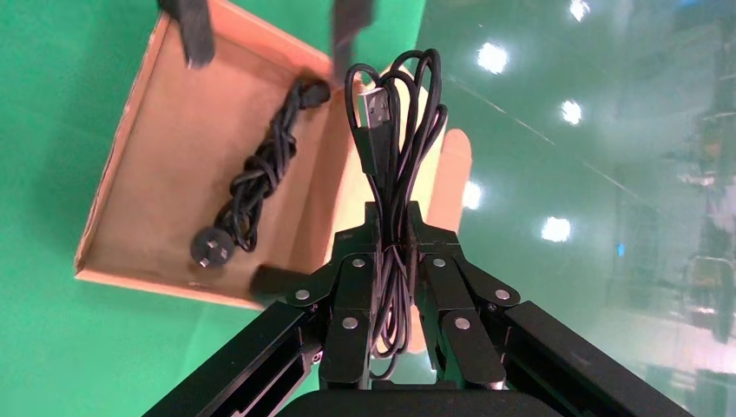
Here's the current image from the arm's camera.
To pick up the plug seen at <213, 247>, how wide is it across?
Answer:
0.036 m
what is distance of the box to the camera
Answer:
0.333 m
What's the depth of the plug seen at <213, 247> in this frame?
Answer:
0.331 m
